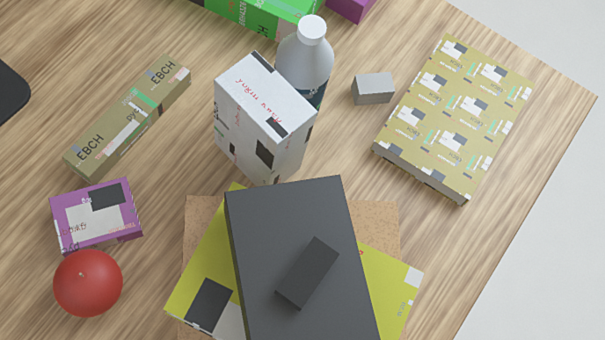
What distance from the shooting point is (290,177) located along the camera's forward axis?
0.82 m

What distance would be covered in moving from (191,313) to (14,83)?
388 mm

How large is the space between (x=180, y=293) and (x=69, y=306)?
0.12 meters

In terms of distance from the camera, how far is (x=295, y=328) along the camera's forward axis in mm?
615

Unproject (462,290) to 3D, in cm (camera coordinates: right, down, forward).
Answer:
(19.4, 14.6, 78.7)

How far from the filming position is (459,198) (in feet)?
2.68

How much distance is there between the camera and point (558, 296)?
158.7 centimetres

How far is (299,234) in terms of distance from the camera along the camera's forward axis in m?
0.65

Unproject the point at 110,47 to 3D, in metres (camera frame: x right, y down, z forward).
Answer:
(-0.258, -0.164, 0.854)

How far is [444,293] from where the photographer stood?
783 millimetres

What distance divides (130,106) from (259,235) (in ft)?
0.86

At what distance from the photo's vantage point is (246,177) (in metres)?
0.81

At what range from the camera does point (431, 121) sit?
2.754ft
